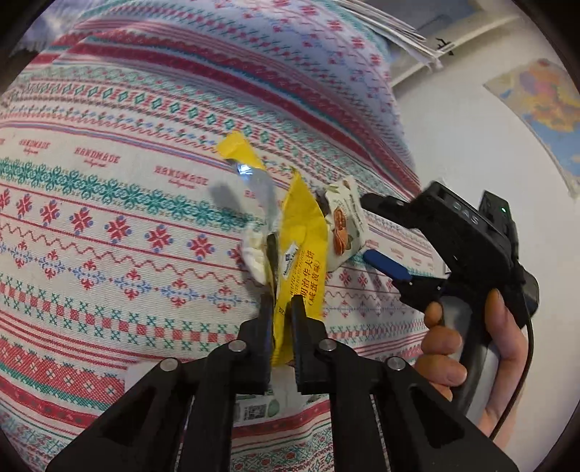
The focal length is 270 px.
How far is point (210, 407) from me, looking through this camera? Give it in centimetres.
4.5 centimetres.
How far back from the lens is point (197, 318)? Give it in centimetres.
13.4 centimetres.
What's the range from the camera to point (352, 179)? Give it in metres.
0.256 metres.
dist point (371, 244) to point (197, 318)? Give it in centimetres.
20.3 centimetres.
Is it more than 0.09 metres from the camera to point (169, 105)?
Yes.
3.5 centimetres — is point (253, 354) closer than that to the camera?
No.
